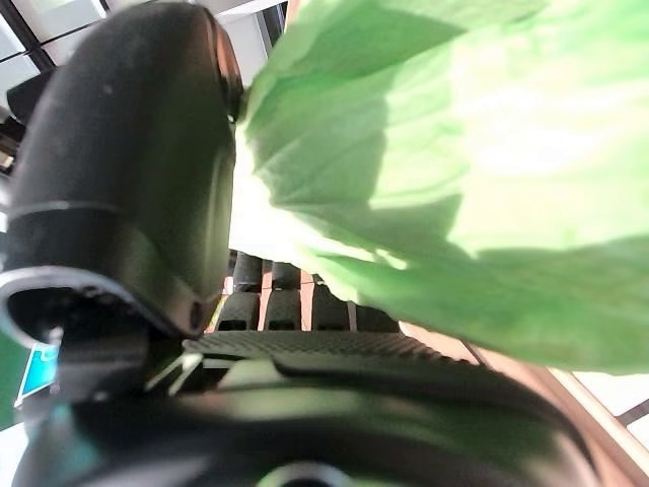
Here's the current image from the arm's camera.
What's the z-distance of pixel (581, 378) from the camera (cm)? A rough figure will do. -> ~31 cm
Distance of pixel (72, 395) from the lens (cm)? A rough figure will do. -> ~5 cm
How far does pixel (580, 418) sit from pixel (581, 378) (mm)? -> ~38 mm
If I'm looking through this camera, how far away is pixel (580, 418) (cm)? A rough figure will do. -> ~30 cm
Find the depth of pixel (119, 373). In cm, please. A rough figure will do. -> ~5 cm
